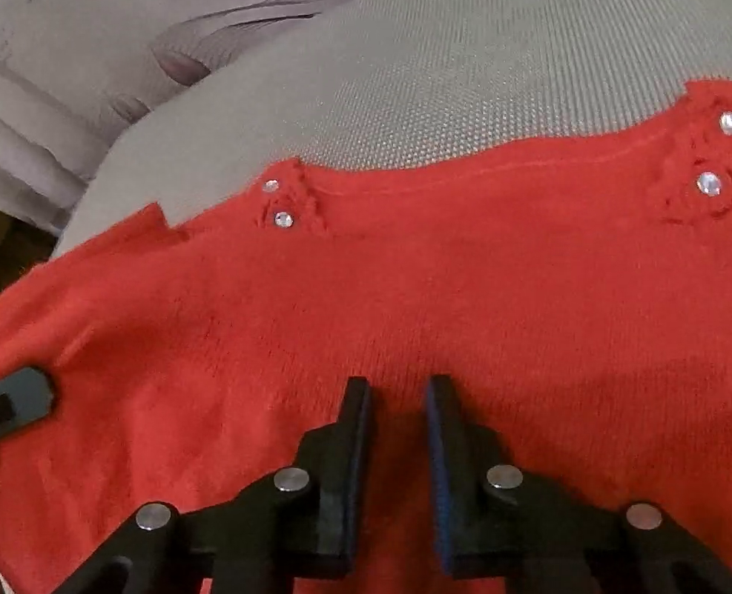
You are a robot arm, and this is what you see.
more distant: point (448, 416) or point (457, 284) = Point (457, 284)
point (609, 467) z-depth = 9.0 cm
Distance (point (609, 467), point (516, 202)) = 8.9 cm
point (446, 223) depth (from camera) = 15.5 cm
